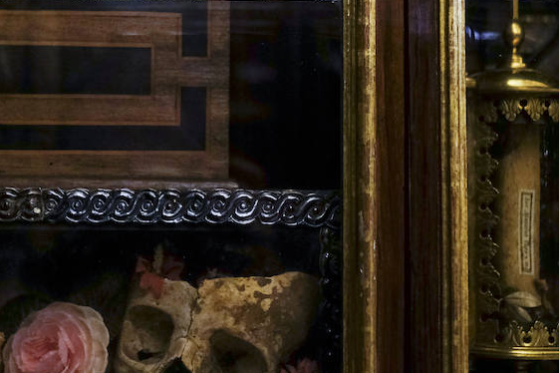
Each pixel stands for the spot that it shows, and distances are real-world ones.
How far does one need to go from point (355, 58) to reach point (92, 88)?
229 millimetres

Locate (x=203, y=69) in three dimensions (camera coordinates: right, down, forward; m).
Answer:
(-0.07, -0.10, 0.97)

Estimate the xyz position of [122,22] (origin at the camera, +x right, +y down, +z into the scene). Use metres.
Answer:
(-0.14, -0.14, 0.97)

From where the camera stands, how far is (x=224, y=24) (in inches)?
38.4

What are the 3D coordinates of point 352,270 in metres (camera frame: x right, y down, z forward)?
(0.06, 0.07, 0.92)

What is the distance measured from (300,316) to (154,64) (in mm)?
247

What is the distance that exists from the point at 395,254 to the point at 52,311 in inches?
11.4

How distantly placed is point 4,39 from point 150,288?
25 centimetres

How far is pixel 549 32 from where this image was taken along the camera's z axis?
3.49 feet

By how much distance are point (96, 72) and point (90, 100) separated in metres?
0.02

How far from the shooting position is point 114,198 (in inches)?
37.3

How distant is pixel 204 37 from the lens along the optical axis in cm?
97

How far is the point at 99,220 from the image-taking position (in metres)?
0.95

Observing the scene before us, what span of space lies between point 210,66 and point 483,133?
25cm

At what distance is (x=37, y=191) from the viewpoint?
945 mm

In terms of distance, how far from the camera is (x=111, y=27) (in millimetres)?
972

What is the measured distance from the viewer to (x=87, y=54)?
97 cm

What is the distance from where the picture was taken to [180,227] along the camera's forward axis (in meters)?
0.96
